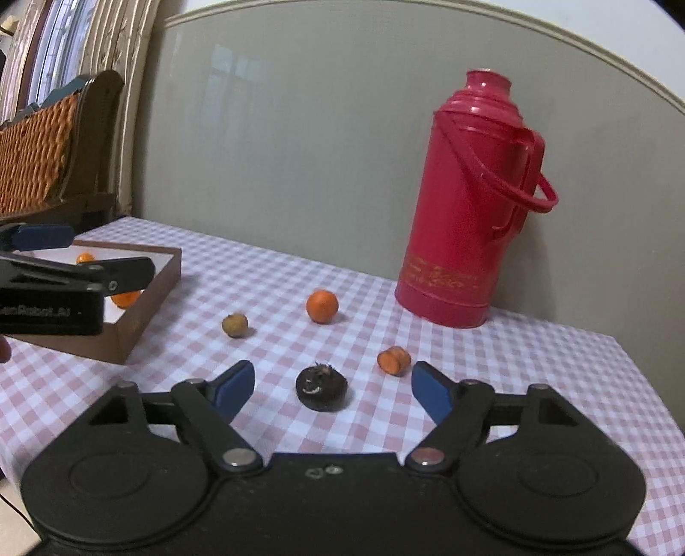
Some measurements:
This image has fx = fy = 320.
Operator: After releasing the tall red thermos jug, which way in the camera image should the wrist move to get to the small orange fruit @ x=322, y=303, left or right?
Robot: left
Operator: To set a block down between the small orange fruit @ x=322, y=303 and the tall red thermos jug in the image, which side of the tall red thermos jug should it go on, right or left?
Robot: left
